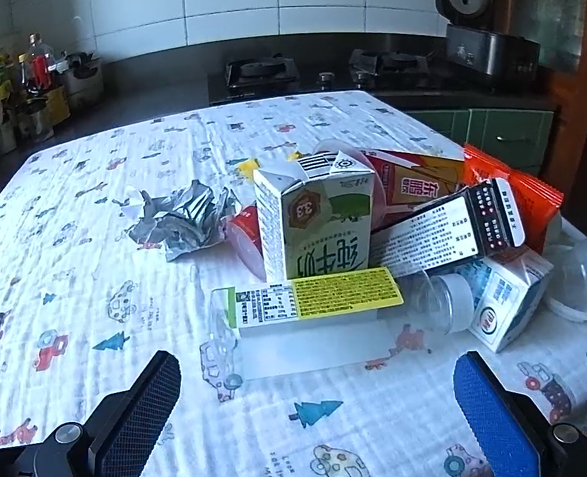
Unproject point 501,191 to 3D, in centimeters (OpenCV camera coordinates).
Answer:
(11.6, -2.7, 18.5)

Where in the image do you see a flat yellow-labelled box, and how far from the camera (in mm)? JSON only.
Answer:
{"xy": [315, 296], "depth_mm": 208}

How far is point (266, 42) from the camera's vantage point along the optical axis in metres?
1.180

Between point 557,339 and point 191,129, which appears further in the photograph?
point 191,129

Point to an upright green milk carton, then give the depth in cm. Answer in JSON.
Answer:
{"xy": [315, 220], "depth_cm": 22.1}

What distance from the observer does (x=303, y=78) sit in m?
1.013

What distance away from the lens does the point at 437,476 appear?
16.1 centimetres

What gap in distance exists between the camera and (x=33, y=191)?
50.2 cm

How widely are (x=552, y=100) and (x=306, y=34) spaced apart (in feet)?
2.924

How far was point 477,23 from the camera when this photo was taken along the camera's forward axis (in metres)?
1.081

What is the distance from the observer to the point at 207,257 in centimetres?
33.0

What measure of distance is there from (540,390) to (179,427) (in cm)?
23.3

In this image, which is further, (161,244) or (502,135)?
(502,135)

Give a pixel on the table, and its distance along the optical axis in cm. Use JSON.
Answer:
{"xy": [85, 287], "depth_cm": 30.5}

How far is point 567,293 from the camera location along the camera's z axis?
0.241 meters

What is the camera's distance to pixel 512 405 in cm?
7.5

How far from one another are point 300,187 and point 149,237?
14.1cm

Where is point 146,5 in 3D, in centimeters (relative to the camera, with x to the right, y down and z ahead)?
(-50.3, -78.2, 100.3)

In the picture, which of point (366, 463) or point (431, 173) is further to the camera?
point (431, 173)

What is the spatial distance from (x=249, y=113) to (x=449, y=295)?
0.585m
